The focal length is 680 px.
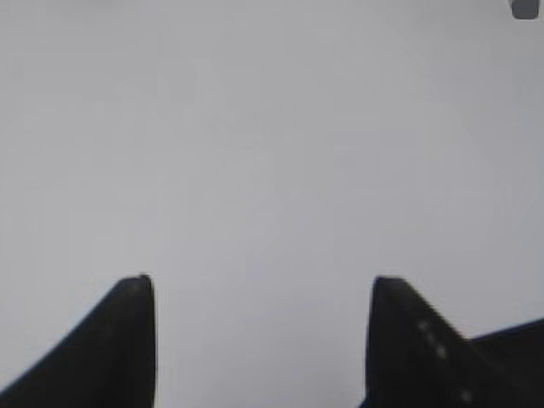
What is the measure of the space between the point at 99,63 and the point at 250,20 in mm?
96

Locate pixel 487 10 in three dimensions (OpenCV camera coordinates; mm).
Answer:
(136, -122, 428)

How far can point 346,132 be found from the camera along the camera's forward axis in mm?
384

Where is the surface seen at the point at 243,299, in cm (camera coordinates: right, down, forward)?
(-1.4, 4.6, 34.1)

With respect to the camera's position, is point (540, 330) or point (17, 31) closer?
point (540, 330)

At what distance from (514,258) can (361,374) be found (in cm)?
10.1

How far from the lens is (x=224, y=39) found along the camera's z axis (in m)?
0.406

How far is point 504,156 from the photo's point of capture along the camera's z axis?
38.5 centimetres

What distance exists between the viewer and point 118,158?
0.368m

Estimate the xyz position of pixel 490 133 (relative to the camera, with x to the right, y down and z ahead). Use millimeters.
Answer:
(123, -40, 390)

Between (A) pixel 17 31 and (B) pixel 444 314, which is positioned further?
(A) pixel 17 31

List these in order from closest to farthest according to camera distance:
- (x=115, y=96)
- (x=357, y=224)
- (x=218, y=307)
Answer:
1. (x=218, y=307)
2. (x=357, y=224)
3. (x=115, y=96)

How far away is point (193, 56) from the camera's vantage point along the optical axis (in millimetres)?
399

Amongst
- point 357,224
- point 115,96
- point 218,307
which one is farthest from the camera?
point 115,96

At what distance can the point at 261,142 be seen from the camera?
1.241ft

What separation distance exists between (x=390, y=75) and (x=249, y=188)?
0.113 m

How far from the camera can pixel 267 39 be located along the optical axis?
408 millimetres

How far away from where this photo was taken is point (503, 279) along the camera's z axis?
1.162 feet

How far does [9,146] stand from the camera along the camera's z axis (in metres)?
0.367

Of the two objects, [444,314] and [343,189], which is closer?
[444,314]

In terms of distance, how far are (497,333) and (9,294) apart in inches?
9.35

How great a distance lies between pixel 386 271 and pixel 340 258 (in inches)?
0.93

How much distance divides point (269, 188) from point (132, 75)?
0.351 feet
